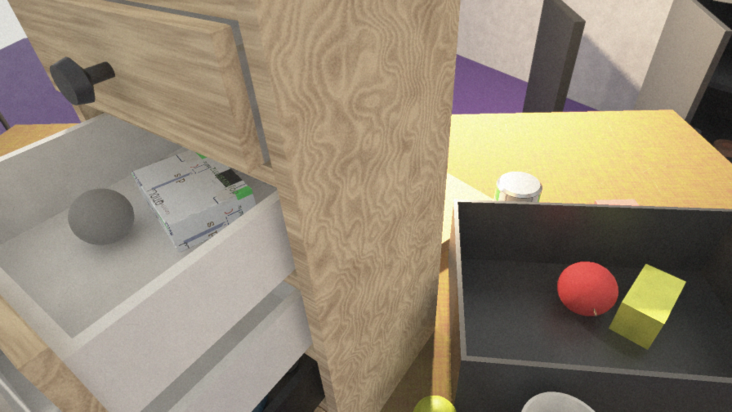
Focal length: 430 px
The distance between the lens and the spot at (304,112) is 224 mm.
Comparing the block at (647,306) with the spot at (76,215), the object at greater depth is the block at (647,306).
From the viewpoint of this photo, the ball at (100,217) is 304 mm away.
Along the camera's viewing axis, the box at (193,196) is 326 mm out.
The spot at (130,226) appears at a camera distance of 325 mm.
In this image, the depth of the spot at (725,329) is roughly 565 mm.
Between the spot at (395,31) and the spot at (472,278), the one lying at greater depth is the spot at (472,278).
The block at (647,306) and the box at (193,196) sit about 544 mm from each other.
